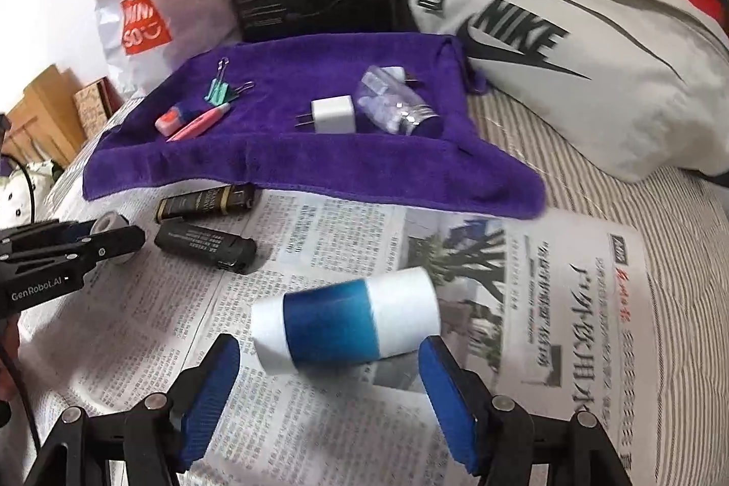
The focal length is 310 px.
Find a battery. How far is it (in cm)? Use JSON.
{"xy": [234, 198], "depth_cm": 19.7}
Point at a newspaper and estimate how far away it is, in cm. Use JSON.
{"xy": [329, 472], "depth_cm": 11.2}
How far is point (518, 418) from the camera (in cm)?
6.4
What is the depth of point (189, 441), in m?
0.064
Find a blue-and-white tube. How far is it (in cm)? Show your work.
Pixel: (374, 318)
Edges: (254, 342), (437, 305)
Apparent span = √((437 - 254)² + (342 - 305)²) = 187 px
Physical span ≈ 7.5 cm
Distance from the camera = focal length · physical span / apparent span = 310 · 7.5 / 187 = 12.4 cm
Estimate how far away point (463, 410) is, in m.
0.072
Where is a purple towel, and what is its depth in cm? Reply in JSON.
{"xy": [456, 171], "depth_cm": 15.8}
